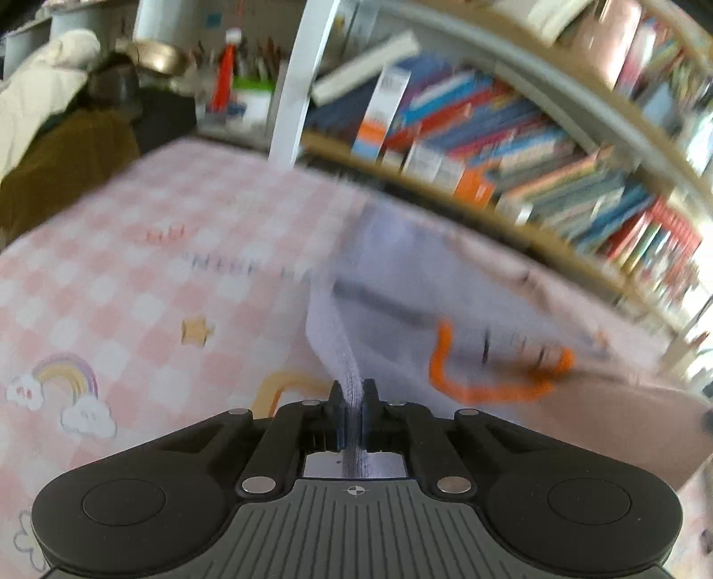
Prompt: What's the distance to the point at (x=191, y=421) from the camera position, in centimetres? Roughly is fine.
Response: Around 18 cm.

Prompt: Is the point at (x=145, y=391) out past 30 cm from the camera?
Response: No

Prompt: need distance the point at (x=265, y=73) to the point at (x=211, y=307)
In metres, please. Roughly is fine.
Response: Just about 0.51 m.

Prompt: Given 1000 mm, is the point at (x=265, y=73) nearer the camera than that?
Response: Yes

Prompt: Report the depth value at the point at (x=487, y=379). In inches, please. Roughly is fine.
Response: Close to 10 in.

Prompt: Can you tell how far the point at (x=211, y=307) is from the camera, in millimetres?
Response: It's roughly 241 mm from the lens.

